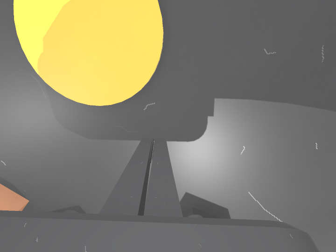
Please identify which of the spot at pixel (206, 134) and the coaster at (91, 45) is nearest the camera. coaster at (91, 45)
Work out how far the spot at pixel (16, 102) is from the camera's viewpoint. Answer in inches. 4.6
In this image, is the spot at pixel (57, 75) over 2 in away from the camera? yes
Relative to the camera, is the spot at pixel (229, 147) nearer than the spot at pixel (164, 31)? no
